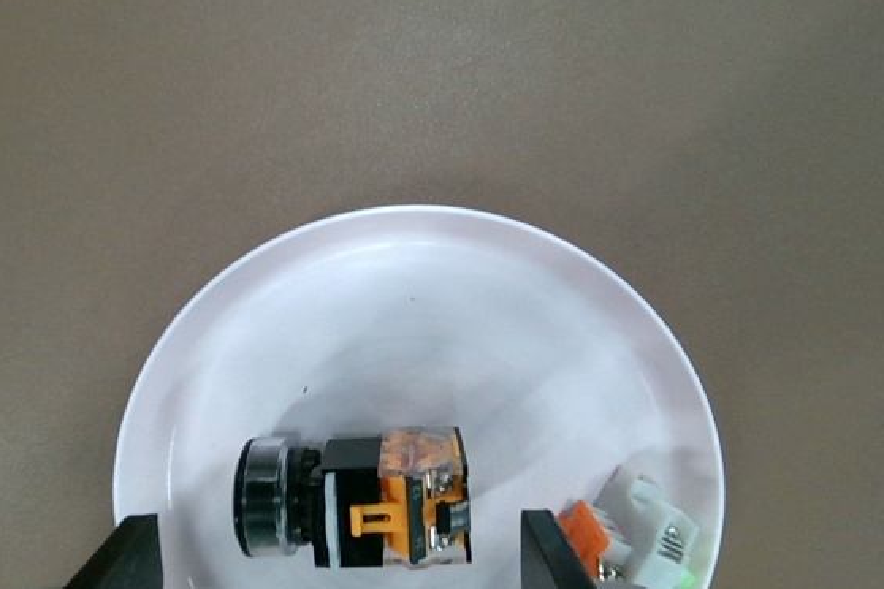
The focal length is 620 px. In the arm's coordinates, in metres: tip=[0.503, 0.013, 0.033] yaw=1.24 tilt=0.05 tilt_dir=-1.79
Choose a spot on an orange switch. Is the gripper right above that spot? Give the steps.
Orange switch: at (360, 496)
Going straight down, the gripper lands at: (340, 519)
Offset right in the image ≈ 0.005 m
Offset up in the image ≈ 0.006 m
Image right, in the arm's axes = (cos(yaw), sin(yaw)) = (cos(1.24), sin(1.24)) = (0.325, 0.946)
Image up, in the arm's axes = (-sin(yaw), cos(yaw)) = (-0.946, 0.325)
Move = offset right × image right + offset up × image up = 0.005 × (0.325, 0.946) + 0.006 × (-0.946, 0.325) = (-0.004, 0.007) m
Target = tip + move = (0.503, 0.013) + (-0.004, 0.007) = (0.499, 0.020) m
Distance to move = √((-0.004)² + 0.007²) = 0.008 m
Lined up (within 0.02 m)? 0.008 < 0.02, so yes
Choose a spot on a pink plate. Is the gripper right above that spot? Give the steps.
Pink plate: at (425, 300)
Going straight down, the gripper lands at: (340, 519)
Offset right in the image ≈ 0.024 m
Offset up in the image ≈ 0.056 m
Image right, in the arm's axes = (cos(yaw), sin(yaw)) = (cos(1.24), sin(1.24)) = (0.325, 0.946)
Image up, in the arm's axes = (-sin(yaw), cos(yaw)) = (-0.946, 0.325)
Move = offset right × image right + offset up × image up = 0.024 × (0.325, 0.946) + 0.056 × (-0.946, 0.325) = (-0.045, 0.041) m
Target = tip + move = (0.503, 0.013) + (-0.045, 0.041) = (0.458, 0.054) m
Distance to move = √((-0.045)² + 0.041²) = 0.061 m
Lined up (within 0.02 m)? 0.061 ≥ 0.02, so no
